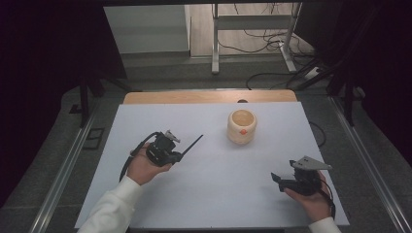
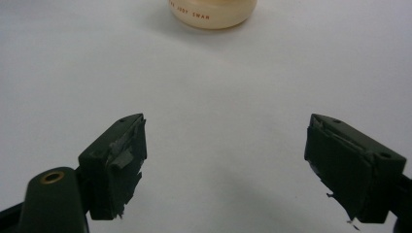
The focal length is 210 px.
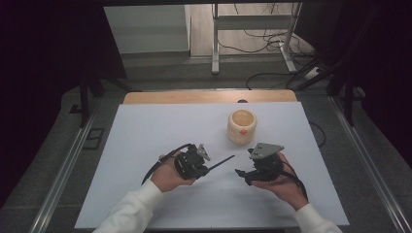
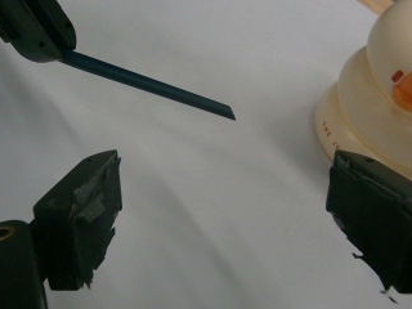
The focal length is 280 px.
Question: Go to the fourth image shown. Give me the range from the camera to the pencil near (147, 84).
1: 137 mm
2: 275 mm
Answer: 1

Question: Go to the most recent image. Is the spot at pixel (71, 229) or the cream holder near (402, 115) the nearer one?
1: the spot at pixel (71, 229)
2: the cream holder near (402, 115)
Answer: 1

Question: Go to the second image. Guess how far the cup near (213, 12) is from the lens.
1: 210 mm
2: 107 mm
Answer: 1

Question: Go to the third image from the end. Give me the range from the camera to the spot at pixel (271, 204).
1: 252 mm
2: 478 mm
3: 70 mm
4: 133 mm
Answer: 4

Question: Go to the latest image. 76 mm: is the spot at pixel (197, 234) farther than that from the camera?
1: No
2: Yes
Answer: 2

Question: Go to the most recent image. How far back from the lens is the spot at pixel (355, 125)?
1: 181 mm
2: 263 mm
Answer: 1

